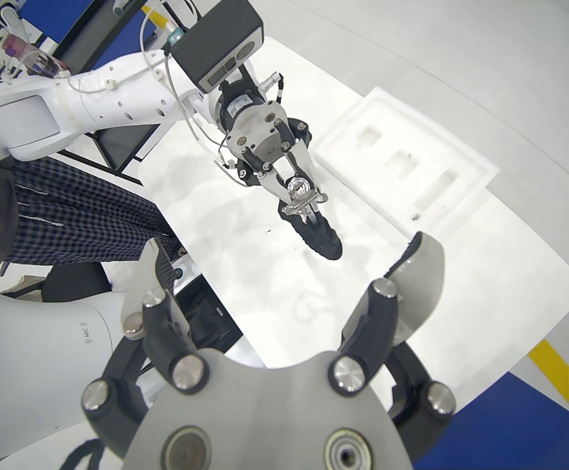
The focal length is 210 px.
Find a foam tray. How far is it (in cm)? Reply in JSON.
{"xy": [471, 169], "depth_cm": 38.7}
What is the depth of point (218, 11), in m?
0.144
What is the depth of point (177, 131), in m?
0.669
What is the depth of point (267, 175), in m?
0.218
